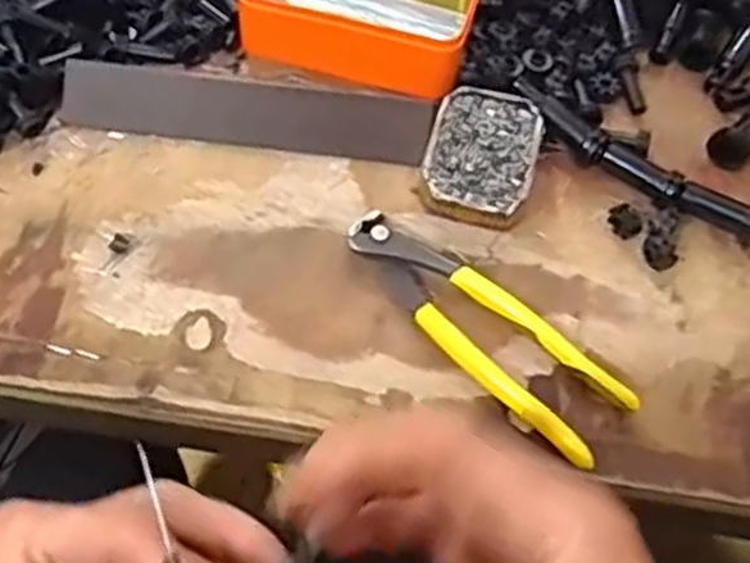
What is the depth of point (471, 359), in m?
0.43
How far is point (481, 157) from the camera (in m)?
0.49
